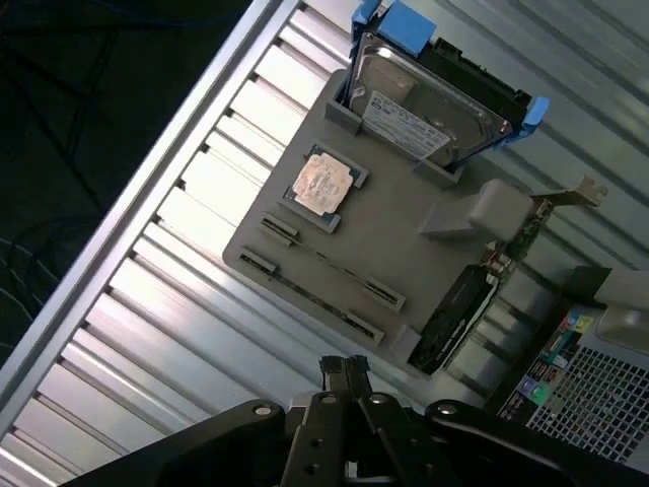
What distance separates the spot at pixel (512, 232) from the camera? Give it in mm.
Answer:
The camera is 229 millimeters from the spot at pixel (512, 232).
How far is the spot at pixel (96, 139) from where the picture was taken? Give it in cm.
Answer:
That's 115.1 centimeters.
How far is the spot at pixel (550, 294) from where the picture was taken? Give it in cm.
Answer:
About 37.5 centimeters.
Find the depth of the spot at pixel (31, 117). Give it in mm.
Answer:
It's 1168 millimeters away.
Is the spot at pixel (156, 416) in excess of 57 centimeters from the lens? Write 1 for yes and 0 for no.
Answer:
0
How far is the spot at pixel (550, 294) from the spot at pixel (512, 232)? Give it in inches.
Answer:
Straight line: 7.4 inches.
